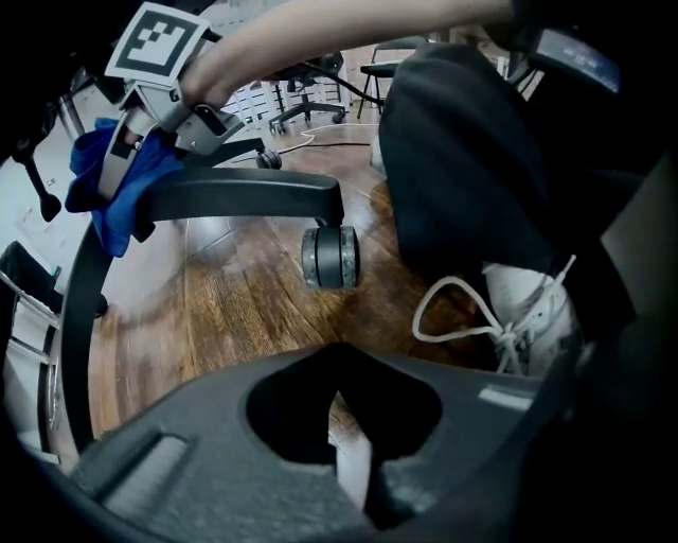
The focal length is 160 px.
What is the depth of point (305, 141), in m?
0.556
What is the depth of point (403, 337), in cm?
13.6
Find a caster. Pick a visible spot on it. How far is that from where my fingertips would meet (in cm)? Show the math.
Where the fingertips would meet: pixel (349, 340), depth ≈ 11.0 cm
Caster: pixel (331, 255), depth ≈ 12.6 cm
Forward = object depth - fingertip depth = 12.6 - 11.0 = 1.6 cm
Right of the fingertips ≈ -1.4 cm
Down from the fingertips ≈ -6.2 cm
Total distance = √(forward² + right² + down²) = √(1.6² + (-1.4)² + (-6.2)²) = 6.6 cm
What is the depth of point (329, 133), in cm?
62.3
